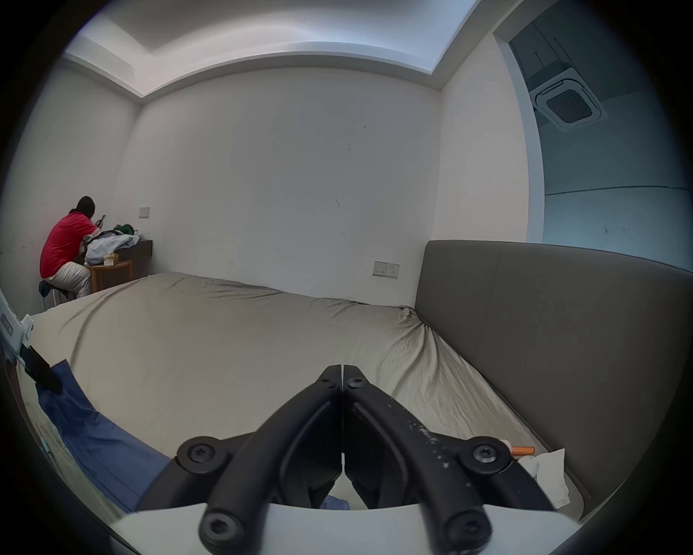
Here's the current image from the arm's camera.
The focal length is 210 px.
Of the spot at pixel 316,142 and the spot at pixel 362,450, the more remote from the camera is the spot at pixel 316,142.
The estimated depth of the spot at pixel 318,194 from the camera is 4.2 feet.
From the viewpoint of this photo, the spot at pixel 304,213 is 4.2 feet away.
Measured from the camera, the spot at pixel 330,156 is 4.1 feet away.
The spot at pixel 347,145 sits 4.0 feet from the camera.
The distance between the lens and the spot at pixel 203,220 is 4.1 feet.
